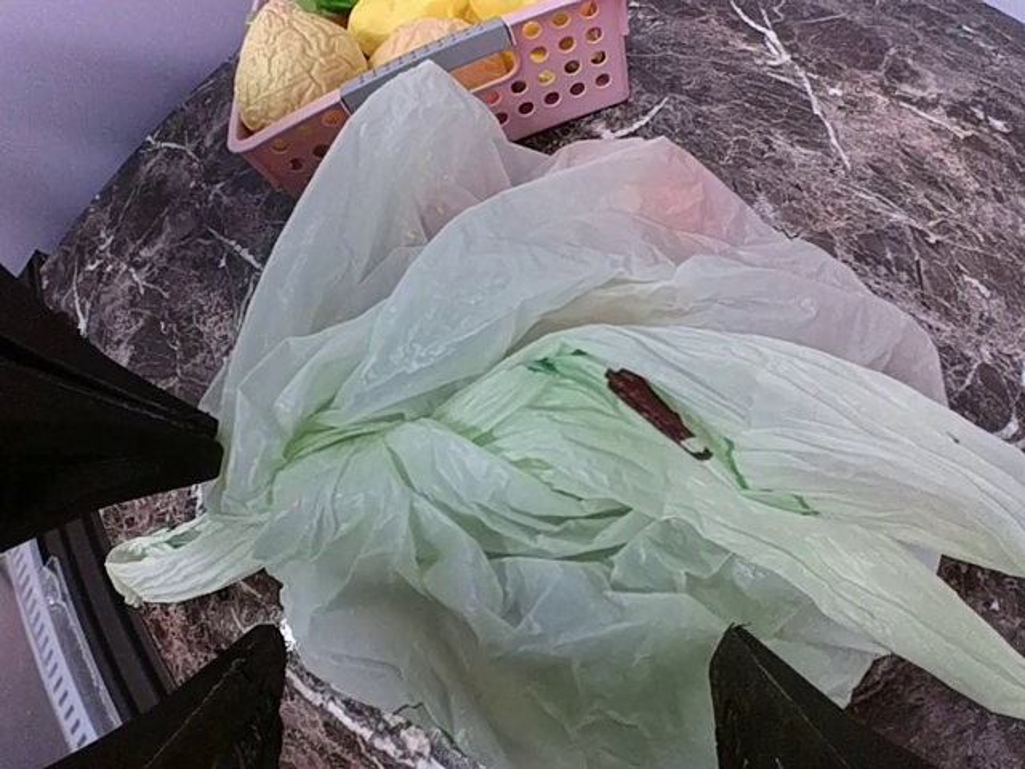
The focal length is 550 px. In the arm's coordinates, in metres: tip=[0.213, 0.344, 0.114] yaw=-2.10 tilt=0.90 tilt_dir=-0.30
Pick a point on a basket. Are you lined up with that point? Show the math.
Basket: at (553, 72)
Spot straight below the gripper: (527, 655)
Error right in the picture: about 0.012 m
Error up in the picture: about 0.251 m
Picture right, in the arm's axes = (cos(yaw), sin(yaw)) = (cos(-2.10), sin(-2.10)) = (-0.505, -0.863)
Picture up, in the arm's axes = (-sin(yaw), cos(yaw)) = (0.863, -0.505)
Move = error right * picture right + error up * picture up = 0.012 * (-0.505, -0.863) + 0.251 * (0.863, -0.505) = (0.211, -0.137) m
Target = tip + move = (0.213, 0.344) + (0.211, -0.137) = (0.424, 0.207) m
Distance to move = sqrt(0.211^2 + (-0.137)^2) = 0.252 m
Lined up (within 0.02 m)? 0.252 >= 0.02, so no
